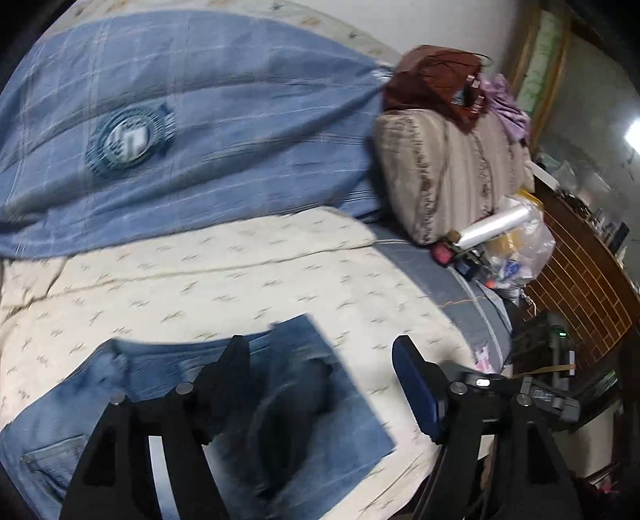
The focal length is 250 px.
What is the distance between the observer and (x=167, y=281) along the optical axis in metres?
0.296

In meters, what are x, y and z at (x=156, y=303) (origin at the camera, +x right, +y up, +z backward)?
(-0.215, -0.053, -0.268)

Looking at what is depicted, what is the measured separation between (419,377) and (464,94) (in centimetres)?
69.0

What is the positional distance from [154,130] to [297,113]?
26.2 cm

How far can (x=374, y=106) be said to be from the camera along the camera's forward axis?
51.9 centimetres

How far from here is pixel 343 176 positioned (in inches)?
20.52

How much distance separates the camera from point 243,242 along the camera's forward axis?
391 mm

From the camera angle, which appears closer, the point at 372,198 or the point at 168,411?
the point at 168,411

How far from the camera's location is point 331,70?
421mm

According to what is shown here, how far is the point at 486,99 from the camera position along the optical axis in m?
0.466

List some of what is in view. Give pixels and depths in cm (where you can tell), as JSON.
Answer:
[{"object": "blue quilt", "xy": [192, 132], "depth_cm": 32.9}, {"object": "cream bedspread", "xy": [224, 272], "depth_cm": 34.1}, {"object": "jeans", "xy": [240, 405]}]

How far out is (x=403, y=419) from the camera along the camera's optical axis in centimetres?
24.5

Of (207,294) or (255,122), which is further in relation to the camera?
(255,122)

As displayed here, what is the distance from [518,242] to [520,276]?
0.096 meters

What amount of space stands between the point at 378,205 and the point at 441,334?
359 millimetres

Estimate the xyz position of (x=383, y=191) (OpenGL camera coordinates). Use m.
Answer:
(0.162, 0.178, -0.603)

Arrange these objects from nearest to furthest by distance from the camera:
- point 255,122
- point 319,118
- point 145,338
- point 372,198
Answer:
point 145,338 → point 255,122 → point 319,118 → point 372,198

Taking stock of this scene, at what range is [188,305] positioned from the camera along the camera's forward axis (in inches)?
11.19
